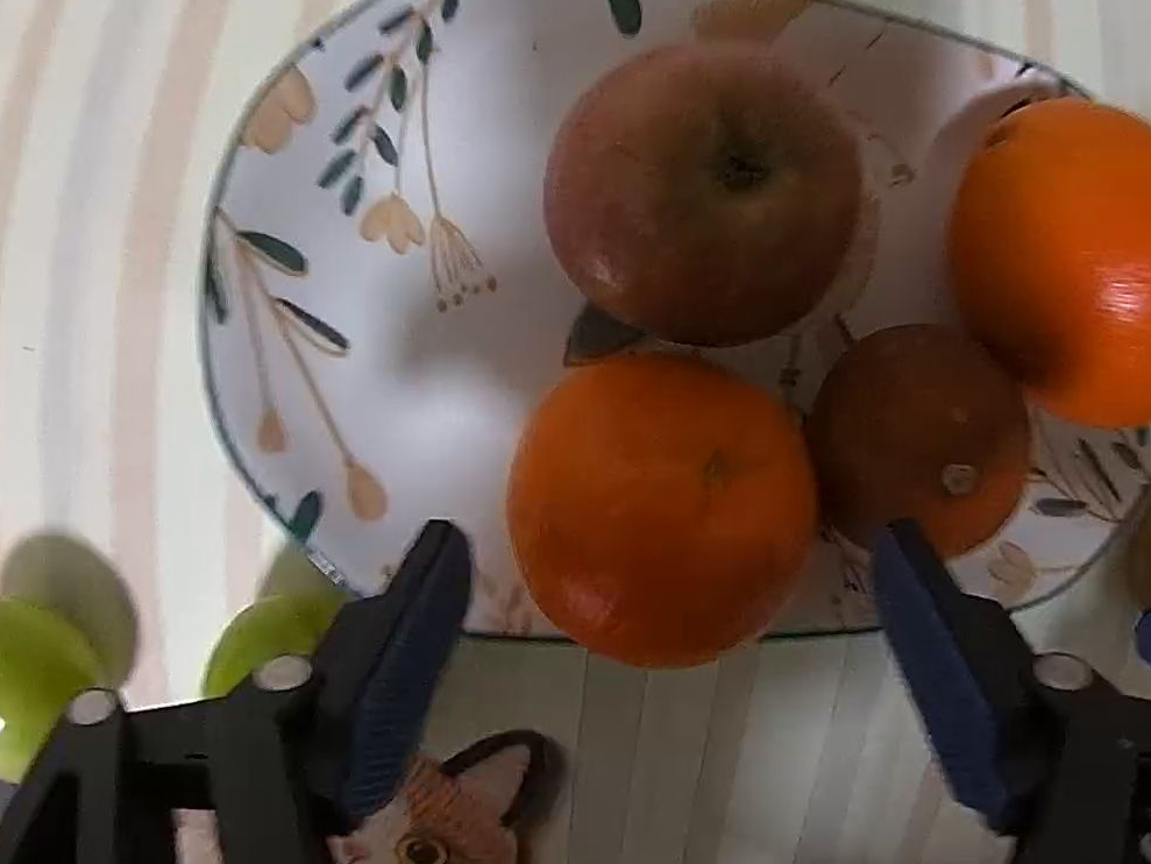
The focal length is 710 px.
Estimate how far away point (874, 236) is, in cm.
18.9
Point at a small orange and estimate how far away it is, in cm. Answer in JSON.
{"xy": [659, 487], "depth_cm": 12.2}
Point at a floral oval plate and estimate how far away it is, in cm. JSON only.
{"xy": [393, 313], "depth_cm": 16.2}
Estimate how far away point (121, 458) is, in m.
0.15
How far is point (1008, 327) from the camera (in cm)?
15.1
